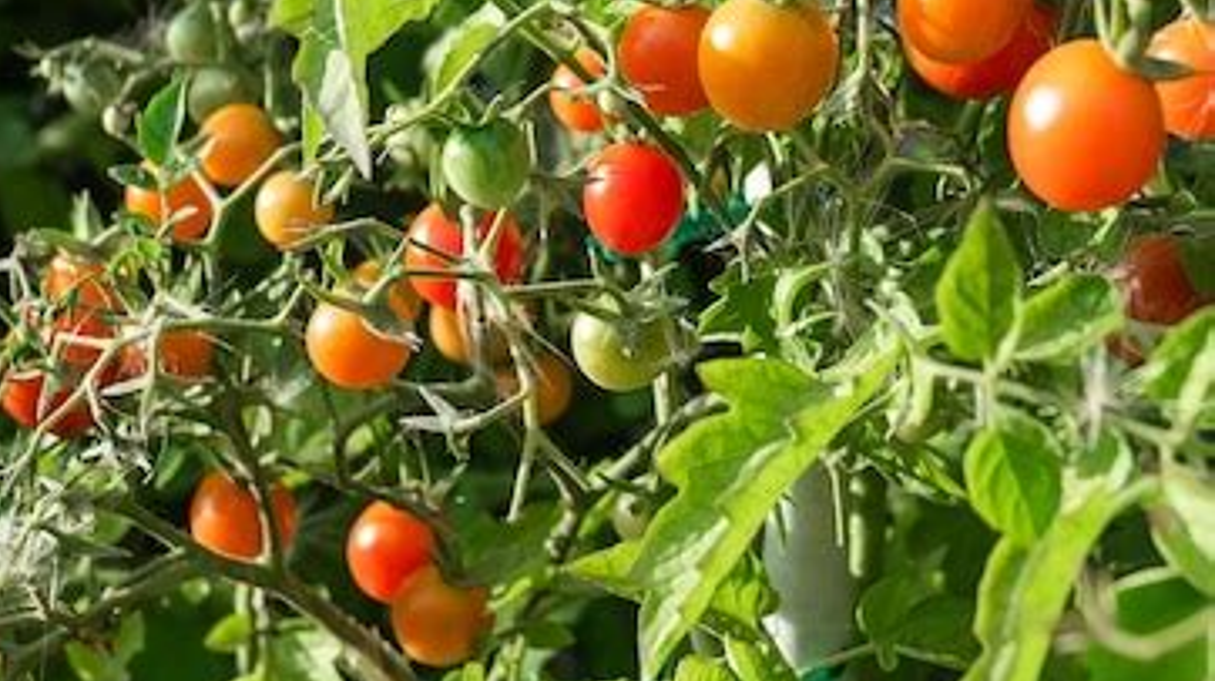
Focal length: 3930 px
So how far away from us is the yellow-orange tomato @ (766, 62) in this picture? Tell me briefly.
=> 27.9 in or so.
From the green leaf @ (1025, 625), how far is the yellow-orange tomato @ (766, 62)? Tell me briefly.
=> Around 5.1 in.
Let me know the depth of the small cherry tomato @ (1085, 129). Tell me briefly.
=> Depth: 26.0 in.
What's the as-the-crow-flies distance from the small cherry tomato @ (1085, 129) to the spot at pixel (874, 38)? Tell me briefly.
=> Somewhere around 3.9 in.
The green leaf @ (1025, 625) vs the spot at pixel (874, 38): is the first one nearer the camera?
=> Yes
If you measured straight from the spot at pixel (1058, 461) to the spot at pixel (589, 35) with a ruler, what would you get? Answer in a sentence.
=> They're about 6.1 in apart.
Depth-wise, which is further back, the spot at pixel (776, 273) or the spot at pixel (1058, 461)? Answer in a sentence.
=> That would be the spot at pixel (776, 273).
